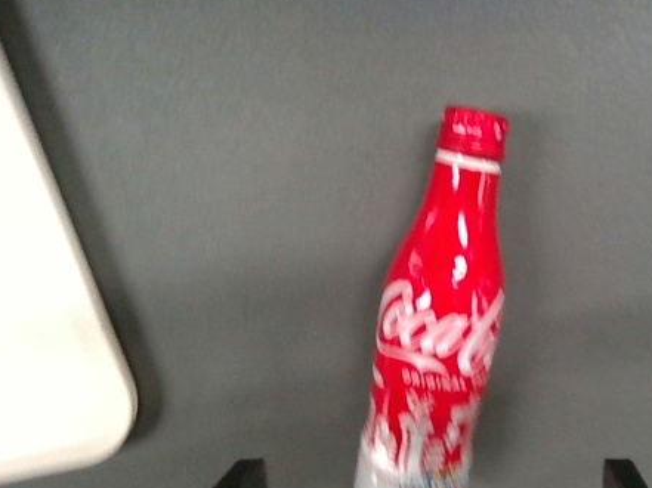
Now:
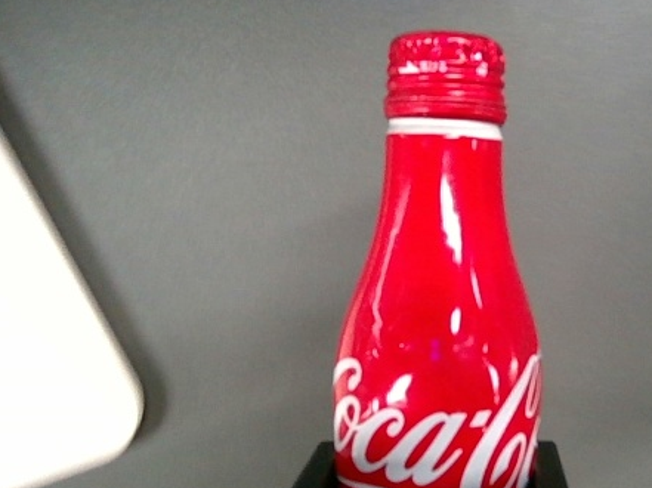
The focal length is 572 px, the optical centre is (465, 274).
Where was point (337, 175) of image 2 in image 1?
[396, 192]
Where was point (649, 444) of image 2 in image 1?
out of view
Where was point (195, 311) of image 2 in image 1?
[214, 318]
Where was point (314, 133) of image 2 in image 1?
[377, 142]
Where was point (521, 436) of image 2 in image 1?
moved
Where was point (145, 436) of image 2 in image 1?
[138, 446]
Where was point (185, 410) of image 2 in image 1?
[187, 423]
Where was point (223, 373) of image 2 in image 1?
[236, 389]
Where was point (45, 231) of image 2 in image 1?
[57, 208]
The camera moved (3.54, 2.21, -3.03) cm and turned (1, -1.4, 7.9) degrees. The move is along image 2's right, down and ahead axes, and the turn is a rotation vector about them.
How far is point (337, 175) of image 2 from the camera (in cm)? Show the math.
Same point in image 1: (396, 192)
Lens distortion: small
Without the rotation = (396, 192) rotated by (-1, 1.4, -7.9) degrees = (400, 212)
Shift in x = 400 - 337 = 63 px
Pixels from centre = 400 - 465 = -65 px
Depth = (focal length * move right - pixels from centre * move ahead) / shift = (572 * 3.54 - (-65) * (-3.03)) / 63 = (2024.88 - 196.95) / 63 = 1827.93 / 63 = 29.0 cm
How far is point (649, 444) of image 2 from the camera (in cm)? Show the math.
Same point in image 1: out of view, so can't triangulate
Estimated depth ≈ 32.8 cm
